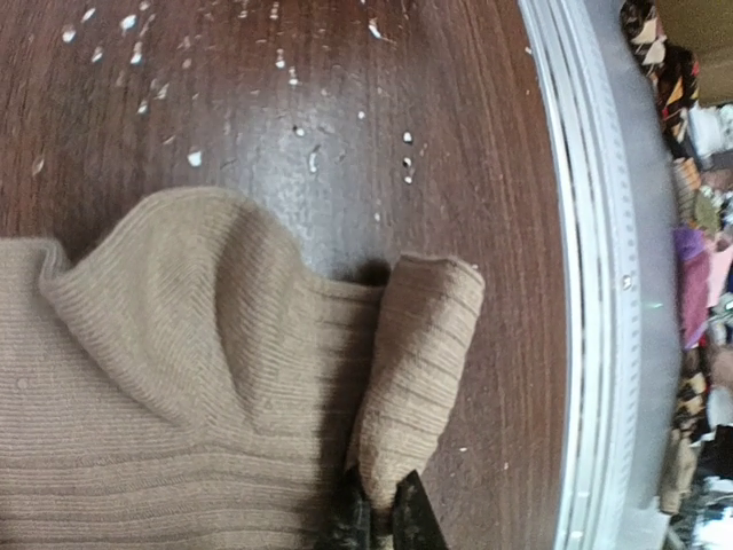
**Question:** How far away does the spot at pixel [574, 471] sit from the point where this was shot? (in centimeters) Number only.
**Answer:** 18.6

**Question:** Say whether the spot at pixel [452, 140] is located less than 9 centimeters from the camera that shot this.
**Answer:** no

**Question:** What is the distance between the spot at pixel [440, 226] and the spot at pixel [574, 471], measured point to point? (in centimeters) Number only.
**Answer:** 17.1

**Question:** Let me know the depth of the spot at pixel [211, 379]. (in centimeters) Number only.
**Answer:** 7.6

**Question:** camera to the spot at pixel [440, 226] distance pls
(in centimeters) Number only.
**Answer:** 12.1

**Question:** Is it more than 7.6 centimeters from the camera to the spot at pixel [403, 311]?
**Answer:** yes

